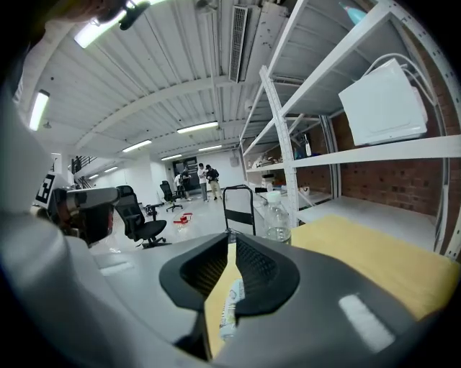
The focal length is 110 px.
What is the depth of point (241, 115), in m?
3.29
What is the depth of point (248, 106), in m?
1.59
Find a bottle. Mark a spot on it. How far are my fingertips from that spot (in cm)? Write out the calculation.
Where the fingertips would meet: at (227, 231), depth ≈ 10.7 cm
Bottle: at (277, 229), depth ≈ 22.0 cm
Forward = object depth - fingertip depth = 22.0 - 10.7 = 11.3 cm
Right of the fingertips ≈ 10.5 cm
Down from the fingertips ≈ 5.6 cm
Total distance = sqrt(forward^2 + right^2 + down^2) = sqrt(11.3^2 + 10.5^2 + 5.6^2) = 16.4 cm
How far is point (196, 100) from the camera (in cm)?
212.5
